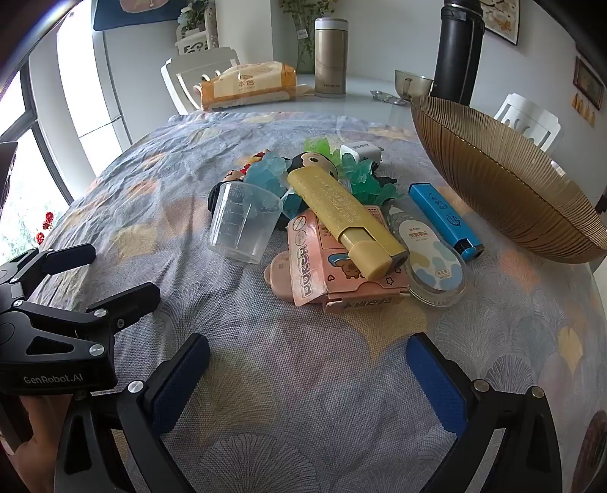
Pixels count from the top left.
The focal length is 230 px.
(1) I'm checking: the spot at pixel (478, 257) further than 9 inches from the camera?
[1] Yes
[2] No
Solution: 2
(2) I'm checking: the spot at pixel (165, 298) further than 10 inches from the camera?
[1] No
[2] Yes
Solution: 1
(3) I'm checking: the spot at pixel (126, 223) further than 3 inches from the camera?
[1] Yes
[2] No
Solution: 1
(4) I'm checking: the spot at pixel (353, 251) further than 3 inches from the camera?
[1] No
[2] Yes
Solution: 2
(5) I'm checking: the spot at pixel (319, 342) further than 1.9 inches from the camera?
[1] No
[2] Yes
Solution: 2
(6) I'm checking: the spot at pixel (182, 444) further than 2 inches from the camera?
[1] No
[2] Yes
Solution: 2
